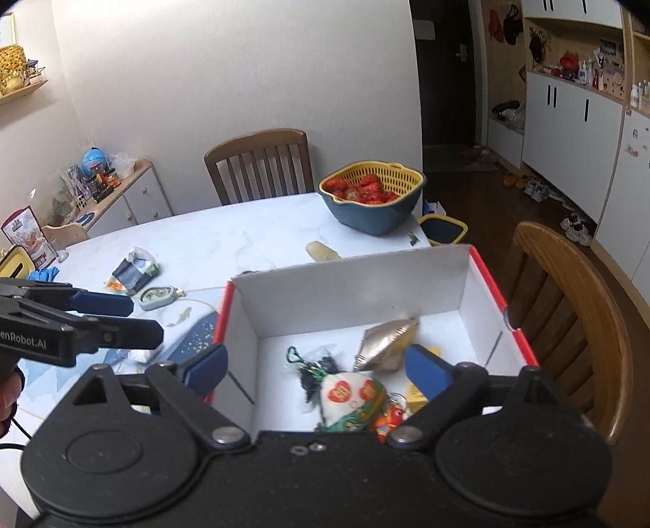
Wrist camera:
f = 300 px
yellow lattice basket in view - True
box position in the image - (349, 293)
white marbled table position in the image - (228, 240)
